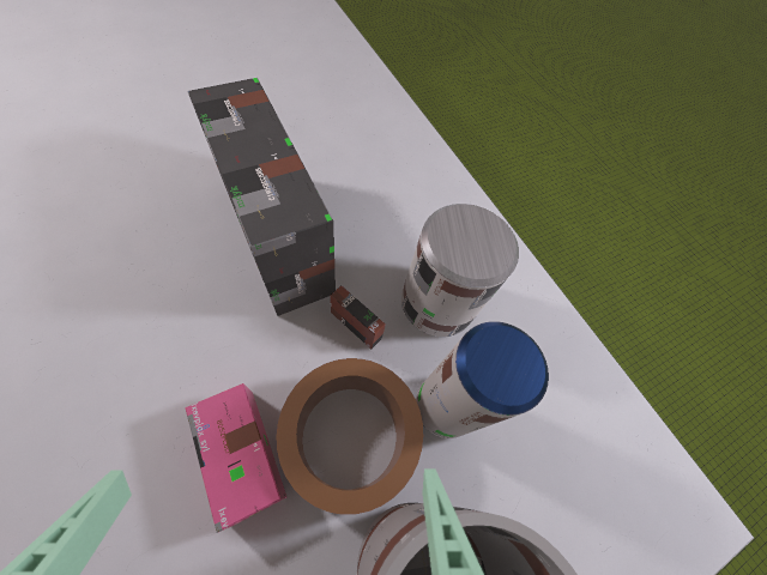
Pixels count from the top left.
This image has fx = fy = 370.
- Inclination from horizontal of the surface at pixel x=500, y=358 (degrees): 0
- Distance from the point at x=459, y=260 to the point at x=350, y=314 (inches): 4.1
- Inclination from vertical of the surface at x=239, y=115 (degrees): 90
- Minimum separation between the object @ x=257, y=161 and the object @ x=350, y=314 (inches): 0.5
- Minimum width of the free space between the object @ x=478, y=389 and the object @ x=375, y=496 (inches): 0.3
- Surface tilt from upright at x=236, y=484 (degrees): 90
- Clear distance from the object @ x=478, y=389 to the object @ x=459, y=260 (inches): 1.4
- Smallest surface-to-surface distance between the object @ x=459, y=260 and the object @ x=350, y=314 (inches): 1.2
